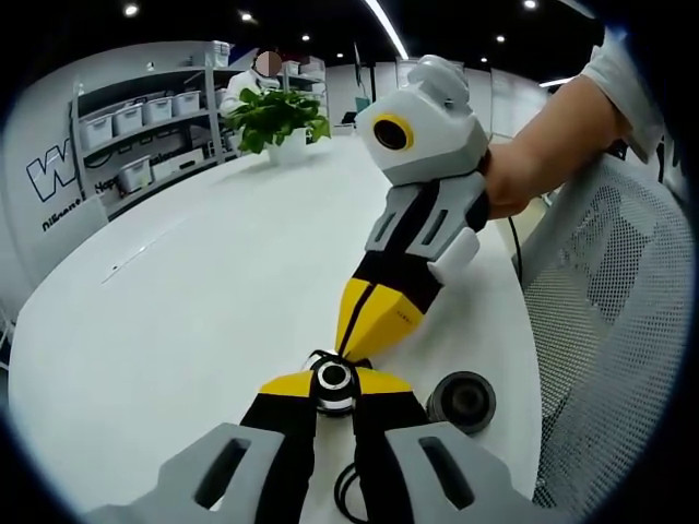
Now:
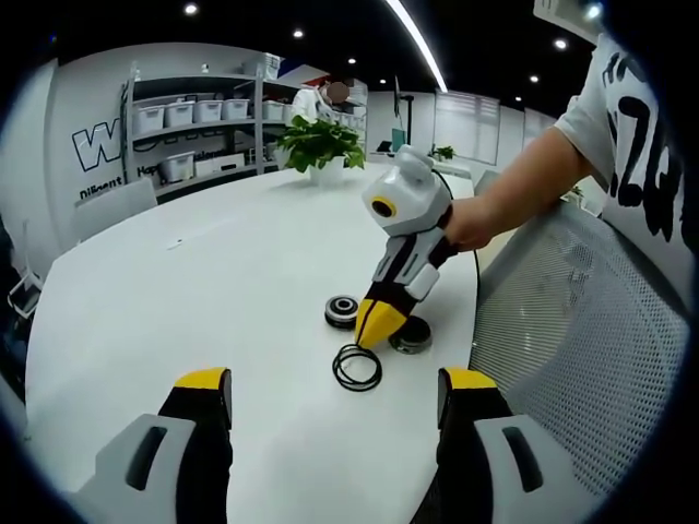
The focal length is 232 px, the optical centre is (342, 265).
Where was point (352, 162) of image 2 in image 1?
[316, 133]
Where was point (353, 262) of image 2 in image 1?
[335, 267]
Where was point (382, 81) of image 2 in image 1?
[340, 55]
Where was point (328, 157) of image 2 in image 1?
[286, 131]
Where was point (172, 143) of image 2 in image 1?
[126, 152]
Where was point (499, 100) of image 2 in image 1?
[464, 63]
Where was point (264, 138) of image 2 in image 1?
[221, 128]
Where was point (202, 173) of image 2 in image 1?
[161, 176]
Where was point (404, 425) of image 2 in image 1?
out of view
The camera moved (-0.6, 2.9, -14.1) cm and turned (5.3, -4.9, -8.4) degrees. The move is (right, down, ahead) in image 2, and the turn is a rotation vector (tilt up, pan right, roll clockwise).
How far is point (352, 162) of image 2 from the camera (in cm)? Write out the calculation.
In image 1: (316, 133)
Lens distortion: too large to triangulate
Depth by eye ≈ 88.8 cm
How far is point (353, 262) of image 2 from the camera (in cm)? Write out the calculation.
In image 1: (335, 267)
Lens distortion: small
Corrected for the turn = (335, 267) rotated by (-5.3, 4.9, 8.4) degrees = (353, 289)
Shift in y = 289 - 262 = 27 px
Pixels from centre = 289 - 265 = 24 px
Depth = (focal length · move down - pixels from centre · move ahead) / shift = (232 · 2.9 - 24 · (-14.1)) / 27 = (672.8 - (-338.4)) / 27 = 1011.2 / 27 = 37.5 cm
